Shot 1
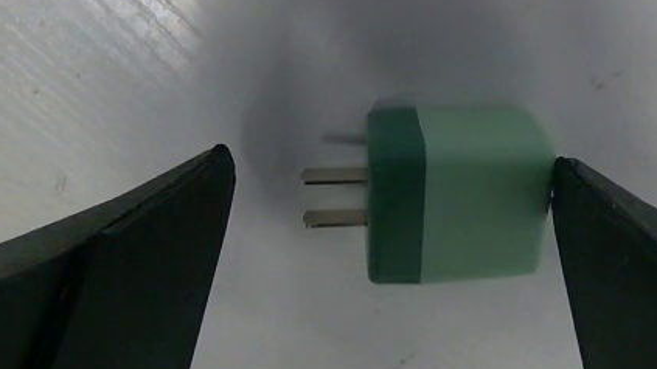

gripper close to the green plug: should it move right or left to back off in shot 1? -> left
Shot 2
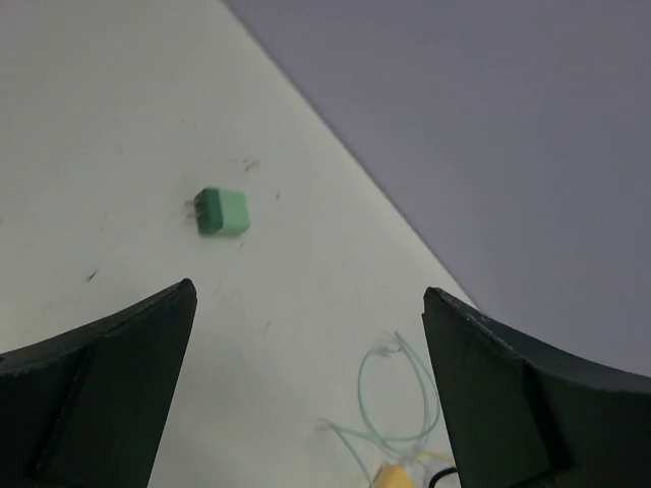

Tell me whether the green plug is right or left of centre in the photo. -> left
